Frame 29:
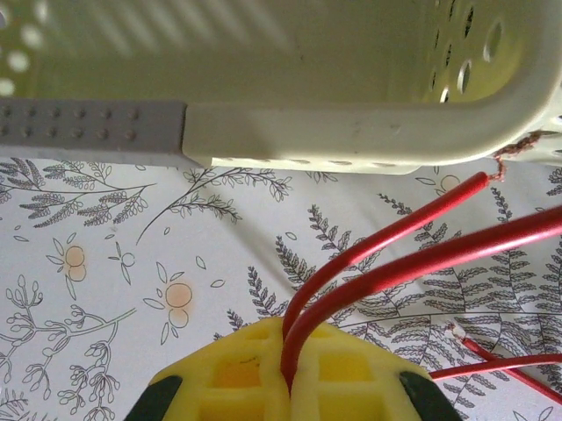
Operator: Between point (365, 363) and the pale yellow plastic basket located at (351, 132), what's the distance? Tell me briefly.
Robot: roughly 1.8 inches
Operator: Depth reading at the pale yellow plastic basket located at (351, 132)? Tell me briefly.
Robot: Somewhere near 2.3 inches.
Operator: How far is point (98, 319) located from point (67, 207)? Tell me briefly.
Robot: 2.2 inches or so.
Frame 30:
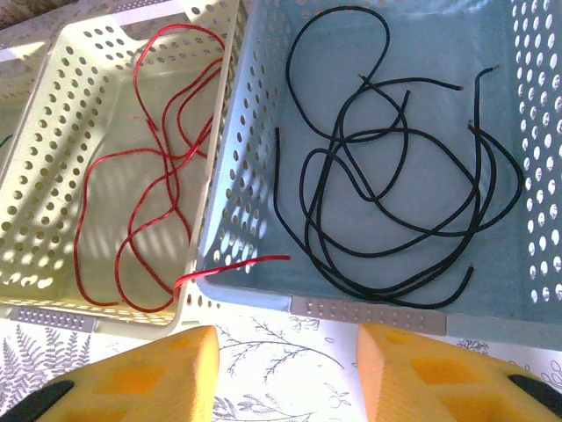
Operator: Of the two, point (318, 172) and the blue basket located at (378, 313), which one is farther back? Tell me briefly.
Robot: Point (318, 172), I'd say.
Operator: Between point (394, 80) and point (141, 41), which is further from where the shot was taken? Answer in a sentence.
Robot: Point (141, 41) is farther.
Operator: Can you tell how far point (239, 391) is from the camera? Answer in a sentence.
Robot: I'd estimate 10.4 inches.
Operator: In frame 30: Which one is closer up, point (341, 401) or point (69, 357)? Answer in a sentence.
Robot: That would be point (341, 401).
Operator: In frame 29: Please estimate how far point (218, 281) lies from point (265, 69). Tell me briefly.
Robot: 3.8 inches or so.
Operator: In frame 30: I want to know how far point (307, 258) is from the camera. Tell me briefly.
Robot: Roughly 11.0 inches from the viewpoint.
